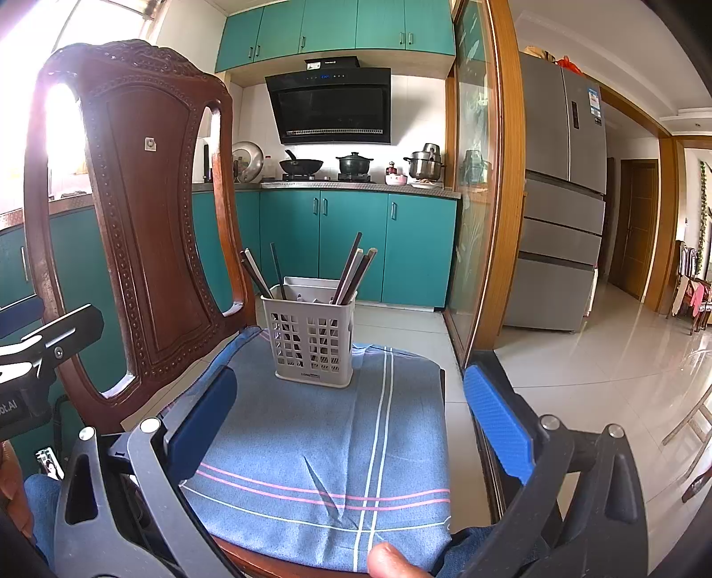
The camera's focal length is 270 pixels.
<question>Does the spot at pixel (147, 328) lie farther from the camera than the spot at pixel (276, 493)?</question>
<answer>yep</answer>
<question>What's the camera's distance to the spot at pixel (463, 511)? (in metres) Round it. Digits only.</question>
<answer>0.53</answer>
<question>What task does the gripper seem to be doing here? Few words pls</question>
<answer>Handling utensils in a holder</answer>
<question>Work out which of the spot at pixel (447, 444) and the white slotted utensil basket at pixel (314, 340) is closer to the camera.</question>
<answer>spot at pixel (447, 444)</answer>
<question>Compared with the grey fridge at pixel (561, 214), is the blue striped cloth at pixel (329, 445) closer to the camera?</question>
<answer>yep</answer>
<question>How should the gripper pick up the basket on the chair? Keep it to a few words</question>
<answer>Grip opposite sides gently, keep upright</answer>
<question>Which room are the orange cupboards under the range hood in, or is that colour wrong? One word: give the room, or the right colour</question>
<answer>Teal</answer>
